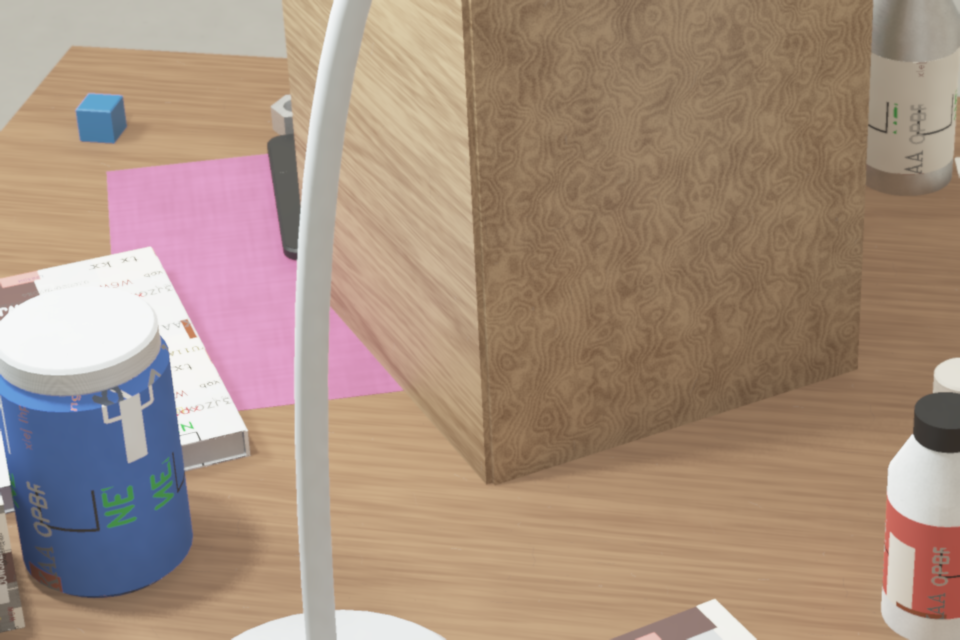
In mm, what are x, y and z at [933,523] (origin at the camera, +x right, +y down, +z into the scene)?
(203, 91, 1104)

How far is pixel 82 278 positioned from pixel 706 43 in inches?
16.77

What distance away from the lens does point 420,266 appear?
4.152ft

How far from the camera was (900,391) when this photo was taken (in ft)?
4.33

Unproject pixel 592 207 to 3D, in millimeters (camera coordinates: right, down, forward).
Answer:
(55, -55, 1208)

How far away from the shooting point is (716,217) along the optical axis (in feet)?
4.09

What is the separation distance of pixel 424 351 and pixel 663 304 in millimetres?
130

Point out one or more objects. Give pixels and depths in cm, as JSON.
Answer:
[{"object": "jar", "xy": [93, 442], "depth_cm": 114.3}]

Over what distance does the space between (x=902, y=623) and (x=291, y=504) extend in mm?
316

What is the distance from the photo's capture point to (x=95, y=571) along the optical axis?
1.18 m

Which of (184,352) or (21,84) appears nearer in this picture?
(184,352)

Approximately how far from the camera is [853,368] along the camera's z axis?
1338 mm

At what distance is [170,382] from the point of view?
1.17m

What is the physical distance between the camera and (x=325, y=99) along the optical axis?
0.95m

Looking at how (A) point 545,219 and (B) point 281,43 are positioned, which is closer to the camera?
(A) point 545,219

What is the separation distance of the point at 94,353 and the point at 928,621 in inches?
15.83

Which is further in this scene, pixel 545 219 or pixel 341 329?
pixel 341 329

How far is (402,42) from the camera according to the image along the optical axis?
120.4cm
